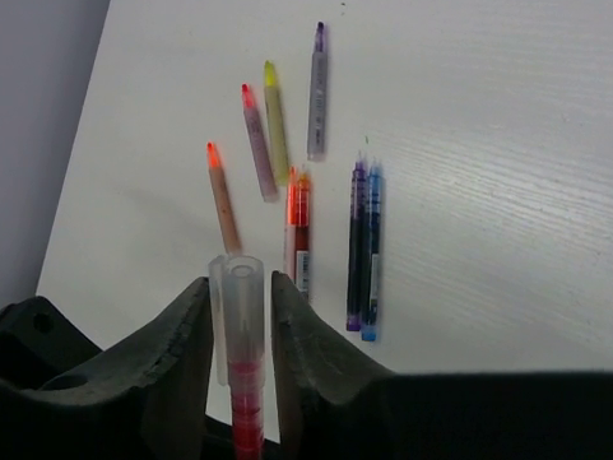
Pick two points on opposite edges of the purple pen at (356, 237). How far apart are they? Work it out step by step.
True size ≈ 11.6 cm
Edges: (353, 330), (360, 158)
Apparent size = √((360 - 353)² + (330 - 158)²) = 172 px
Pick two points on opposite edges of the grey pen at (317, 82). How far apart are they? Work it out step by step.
True size ≈ 10.4 cm
Edges: (315, 160), (320, 22)
Apparent size = √((320 - 315)² + (160 - 22)²) = 138 px
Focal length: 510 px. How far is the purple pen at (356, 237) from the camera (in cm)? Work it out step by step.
Depth = focal length · true size / apparent size = 510 · 11.6 / 172 = 34.4 cm
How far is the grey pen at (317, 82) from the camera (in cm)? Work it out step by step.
Depth = focal length · true size / apparent size = 510 · 10.4 / 138 = 38.4 cm
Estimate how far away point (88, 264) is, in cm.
55.3
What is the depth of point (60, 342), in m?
0.18
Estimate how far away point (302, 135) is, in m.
0.38
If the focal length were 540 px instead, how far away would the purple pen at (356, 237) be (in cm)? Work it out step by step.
Depth = focal length · true size / apparent size = 540 · 11.6 / 172 = 36.4 cm
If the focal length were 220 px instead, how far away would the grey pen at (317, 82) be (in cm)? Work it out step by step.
Depth = focal length · true size / apparent size = 220 · 10.4 / 138 = 16.6 cm
